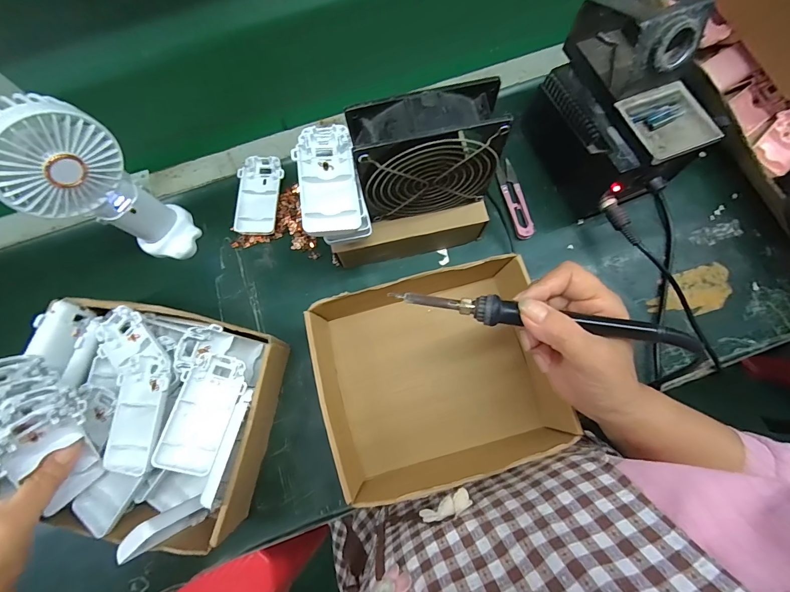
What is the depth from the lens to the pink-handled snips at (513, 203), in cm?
42.9
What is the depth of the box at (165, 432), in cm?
33.6
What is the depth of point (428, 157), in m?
0.29
